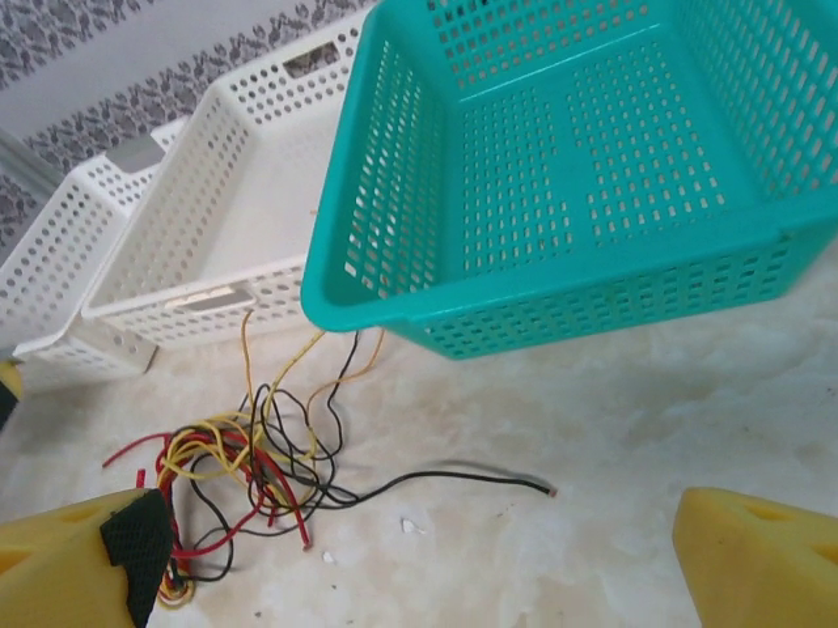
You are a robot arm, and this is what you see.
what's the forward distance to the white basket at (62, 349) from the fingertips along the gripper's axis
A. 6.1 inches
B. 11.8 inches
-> B
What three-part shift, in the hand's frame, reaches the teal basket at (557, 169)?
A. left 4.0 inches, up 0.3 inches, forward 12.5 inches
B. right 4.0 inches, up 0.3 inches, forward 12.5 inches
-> B
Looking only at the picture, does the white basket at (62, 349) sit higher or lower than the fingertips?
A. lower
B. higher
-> B
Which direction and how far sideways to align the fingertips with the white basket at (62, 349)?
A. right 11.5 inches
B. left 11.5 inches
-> B
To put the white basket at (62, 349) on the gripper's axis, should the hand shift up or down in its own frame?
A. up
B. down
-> B
